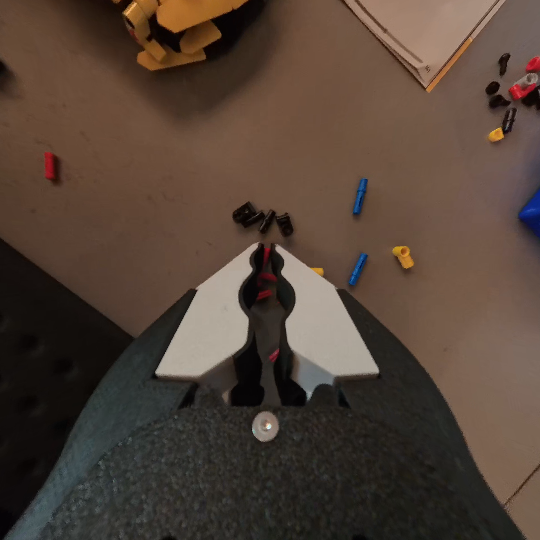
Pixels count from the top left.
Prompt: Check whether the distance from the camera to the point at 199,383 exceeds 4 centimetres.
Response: Yes.

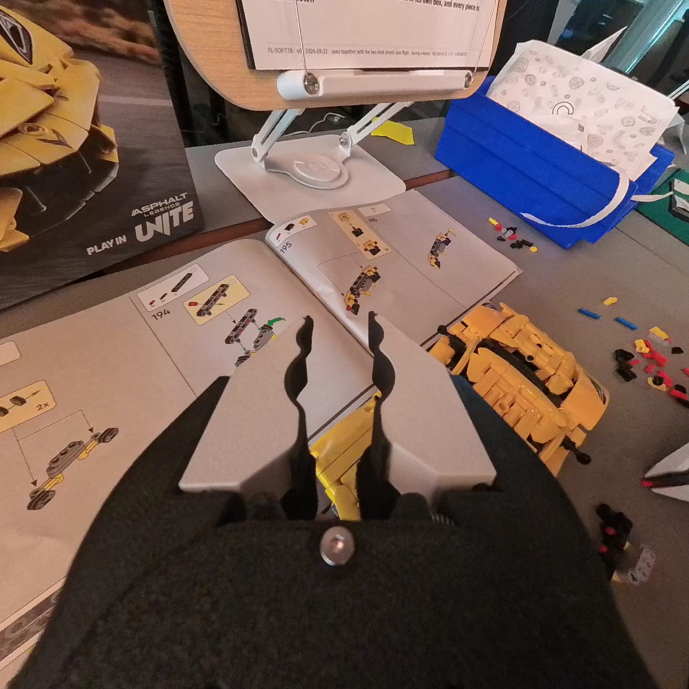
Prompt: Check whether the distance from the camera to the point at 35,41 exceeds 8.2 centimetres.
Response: Yes.

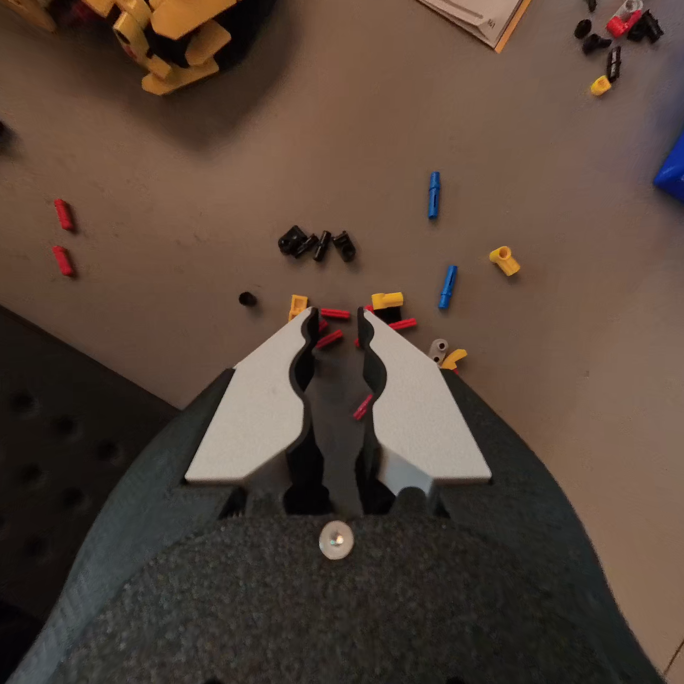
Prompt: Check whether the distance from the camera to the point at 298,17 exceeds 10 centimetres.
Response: Yes.

